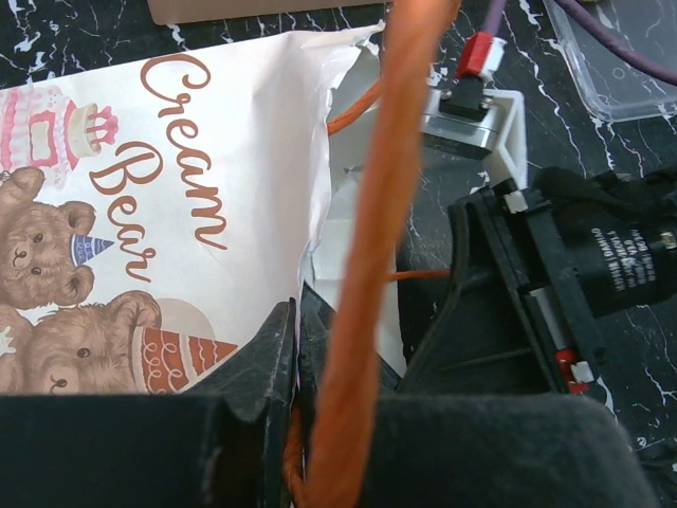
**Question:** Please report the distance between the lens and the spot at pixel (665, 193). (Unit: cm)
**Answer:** Around 20.8 centimeters

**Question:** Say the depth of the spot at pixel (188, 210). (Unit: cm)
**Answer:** Around 19.8 centimeters

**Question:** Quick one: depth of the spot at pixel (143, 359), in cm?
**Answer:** Around 18.2 centimeters

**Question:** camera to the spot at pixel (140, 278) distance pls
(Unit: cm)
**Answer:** Around 19.1 centimeters

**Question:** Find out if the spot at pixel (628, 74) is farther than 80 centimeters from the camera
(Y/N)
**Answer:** N

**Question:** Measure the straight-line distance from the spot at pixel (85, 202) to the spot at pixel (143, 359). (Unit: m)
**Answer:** Around 0.078 meters

